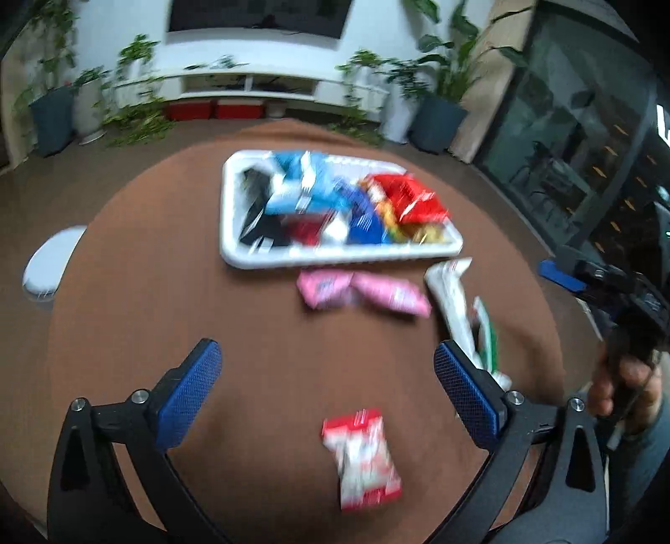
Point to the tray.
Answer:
335,255
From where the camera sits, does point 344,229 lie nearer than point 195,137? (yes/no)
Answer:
Yes.
